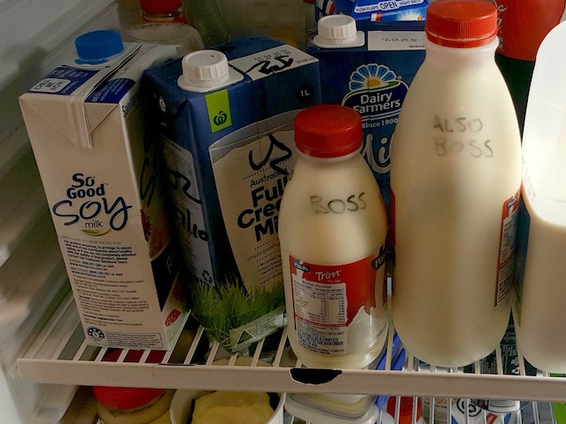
> what depth is the blue milk carton at <233, 173> at
Report lengths in cm.
68.8
> What's the length of the vector from the plastic milk bottle with red cap at <454, 192> to the blue milk carton at <233, 173>? Report lengths in cm.
15.3
> Estimate how far from the lens the surface at <106, 274> is. Report lengths in cm.
69.2
> The plastic milk bottle with red cap at <454, 192> is how far from the camera? Report lengths in cm.
63.8
